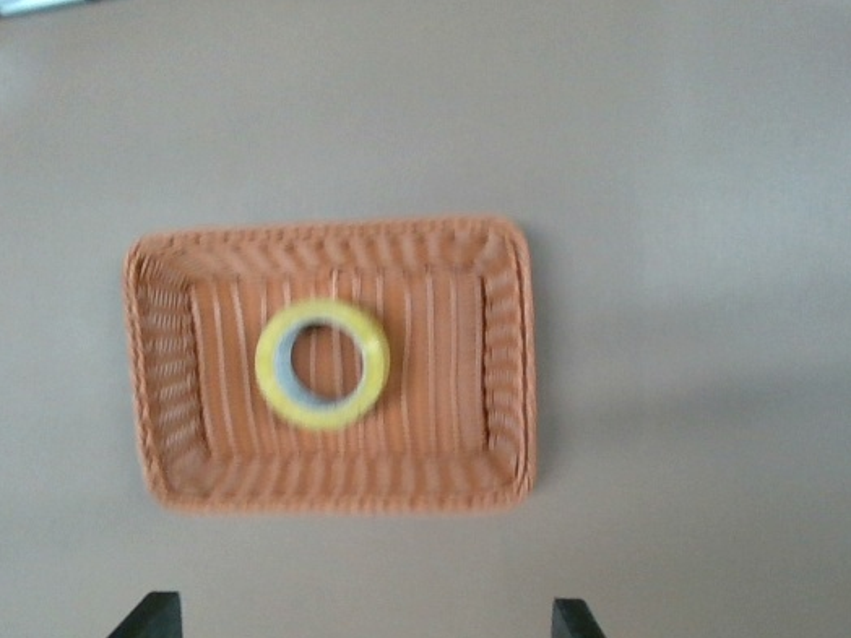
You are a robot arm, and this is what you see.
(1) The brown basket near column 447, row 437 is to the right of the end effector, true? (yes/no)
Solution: Yes
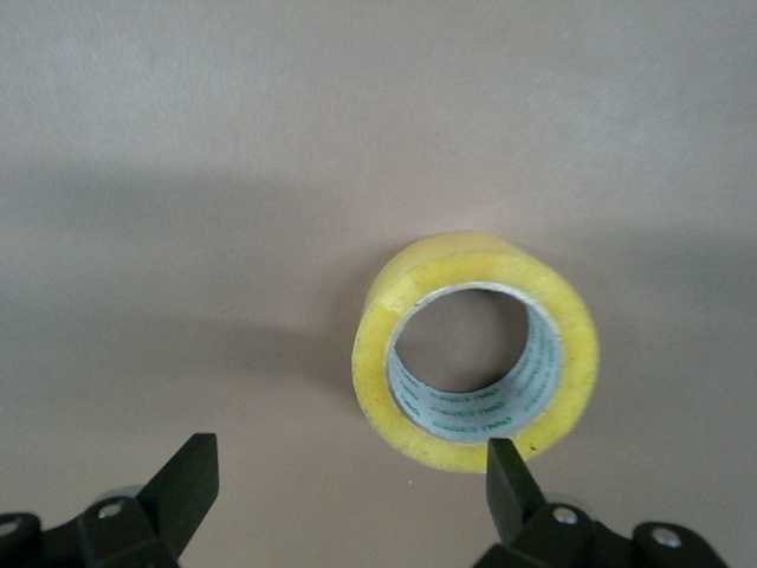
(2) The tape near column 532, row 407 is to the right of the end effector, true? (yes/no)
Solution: Yes
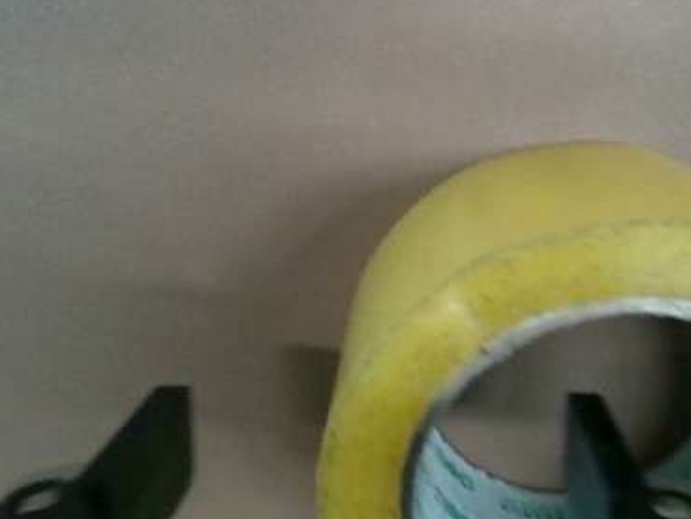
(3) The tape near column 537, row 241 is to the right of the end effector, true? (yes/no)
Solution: Yes
